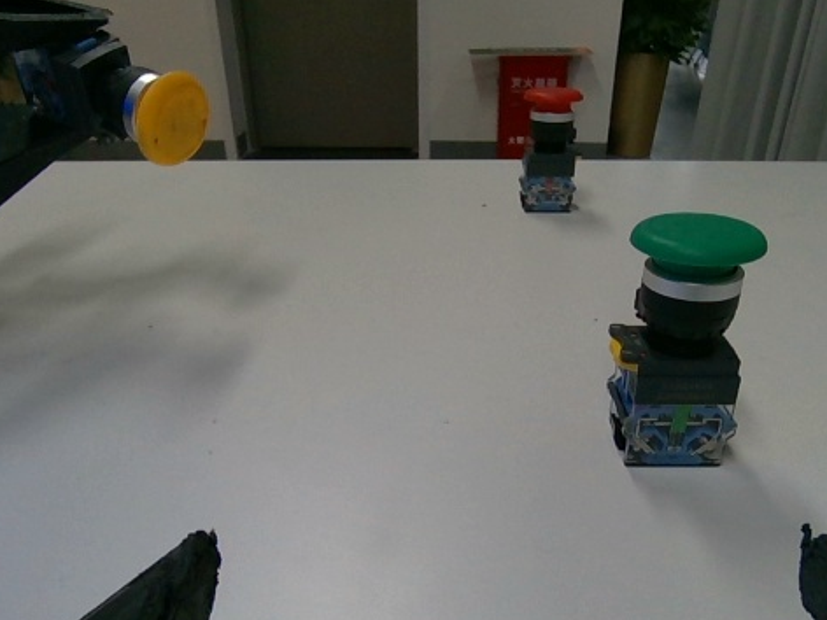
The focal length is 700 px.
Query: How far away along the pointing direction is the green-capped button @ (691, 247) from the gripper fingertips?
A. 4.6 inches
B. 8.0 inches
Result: A.
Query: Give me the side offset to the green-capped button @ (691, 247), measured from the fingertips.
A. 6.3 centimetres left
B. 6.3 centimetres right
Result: B.
